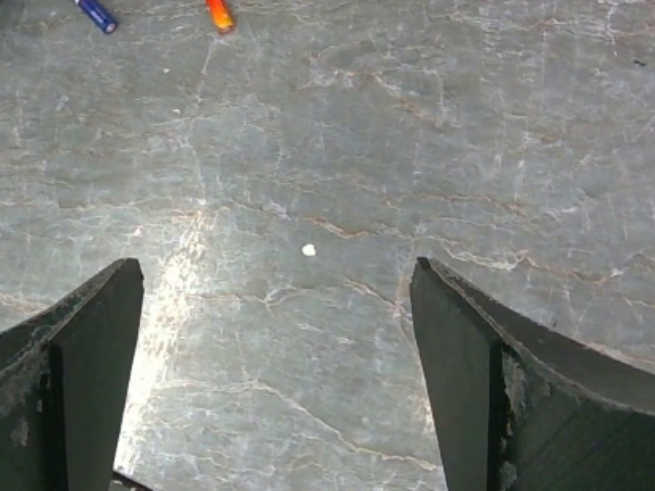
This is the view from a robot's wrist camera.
Input: How far into the scene is the surface at 169,228, counting from the camera? (in mm)
Output: The distance from the camera to the surface at 169,228 is 346 mm.
Input: how far away is the surface at 520,482 from the surface at 466,59
(in mm)
Output: Straight-line distance, the surface at 466,59 to the surface at 520,482: 291 mm.
Input: camera to the surface at 172,150 distance pls
(in mm)
Output: Measured from the camera, the surface at 172,150 is 350 mm away.
Input: Length of the straight line joining the surface at 112,75 and the surface at 209,73? (in mm)
Output: Straight-line distance, the surface at 112,75 to the surface at 209,73: 60 mm.
Input: Please tell me the depth of the surface at 209,73 as seen from the camera. (in mm)
Output: In this image, the depth of the surface at 209,73 is roughly 353 mm.
Input: Find the distance between the surface at 240,450 and the camera. (in mm)
Output: The camera's distance to the surface at 240,450 comes out to 333 mm.
Input: Length of the straight line joining the surface at 169,228 and the surface at 172,150? (in mm)
Output: Taking depth into account, the surface at 169,228 and the surface at 172,150 are 45 mm apart.
Input: I want to know how far the surface at 520,482 is from the camera. (in mm)
Output: From the viewpoint of this photo, the surface at 520,482 is 89 mm away.
